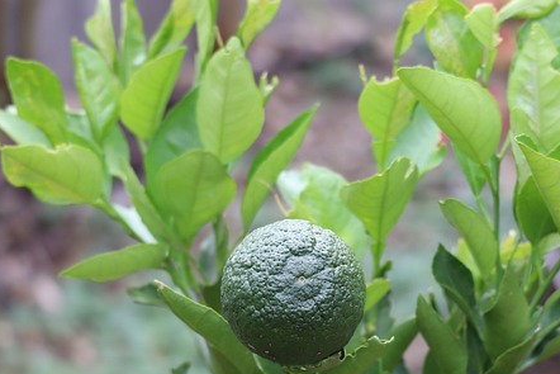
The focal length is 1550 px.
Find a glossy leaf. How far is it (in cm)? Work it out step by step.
Position in the image: (539, 91)
Edge pixels: (534, 24), (544, 150)
Size in the image = sqrt((544 - 534)**2 + (150 - 24)**2) = 126 px
Real size ~ 5.3 cm
Distance from the camera = focal length * real size / size in the image = 1550 * 5.3 / 126 = 65.2 cm
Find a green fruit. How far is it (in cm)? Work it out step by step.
Position in the image: (293, 293)
Edge pixels: (251, 232), (335, 353)
Size in the image = sqrt((335 - 251)**2 + (353 - 232)**2) = 147 px
Real size ~ 5.6 cm
Distance from the camera = focal length * real size / size in the image = 1550 * 5.6 / 147 = 59.0 cm
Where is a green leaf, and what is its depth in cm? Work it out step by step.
Position in the image: (273, 164)
Edge pixels: (242, 225), (313, 105)
Size in the image = sqrt((313 - 242)**2 + (225 - 105)**2) = 139 px
Real size ~ 6.0 cm
Distance from the camera = focal length * real size / size in the image = 1550 * 6.0 / 139 = 66.9 cm
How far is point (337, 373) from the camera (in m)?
0.618
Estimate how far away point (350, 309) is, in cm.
60.3
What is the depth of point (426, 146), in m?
0.714
